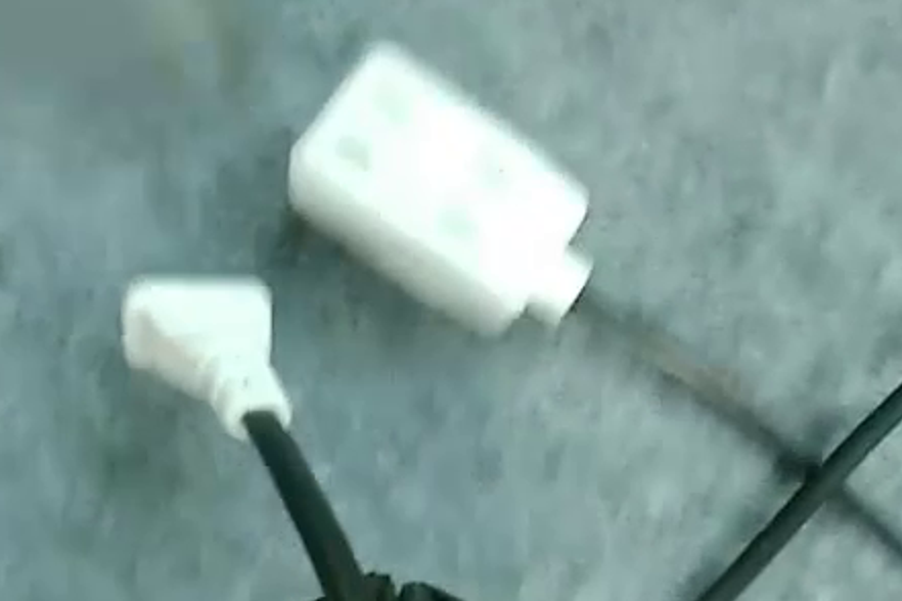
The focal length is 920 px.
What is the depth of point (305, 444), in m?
0.170
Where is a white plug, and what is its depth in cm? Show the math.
Position in the image: (408, 172)
Edge pixels: (321, 112), (578, 293)
Apparent span = sqrt((578 - 321)**2 + (293 - 112)**2) = 314 px
True span ~ 5.6 cm
Depth = focal length * true span / apparent span = 920 * 5.6 / 314 = 16.4 cm
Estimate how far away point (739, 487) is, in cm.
18.0
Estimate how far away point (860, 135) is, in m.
0.198
